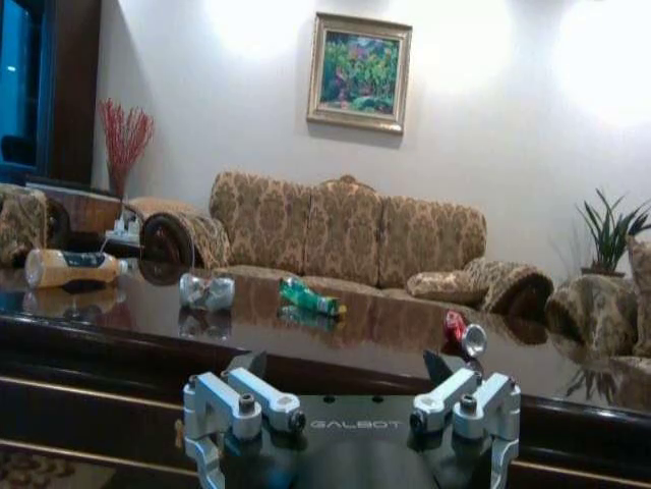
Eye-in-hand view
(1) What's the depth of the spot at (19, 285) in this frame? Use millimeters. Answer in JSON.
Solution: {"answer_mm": 760}
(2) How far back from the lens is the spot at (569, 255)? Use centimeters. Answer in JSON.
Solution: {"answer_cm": 267.3}
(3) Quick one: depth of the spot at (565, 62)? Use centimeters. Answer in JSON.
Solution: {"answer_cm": 265.8}
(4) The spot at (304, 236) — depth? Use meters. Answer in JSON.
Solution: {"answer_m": 2.424}
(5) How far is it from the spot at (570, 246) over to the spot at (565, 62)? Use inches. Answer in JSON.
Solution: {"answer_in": 43.8}
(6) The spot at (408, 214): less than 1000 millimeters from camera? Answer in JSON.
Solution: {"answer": false}
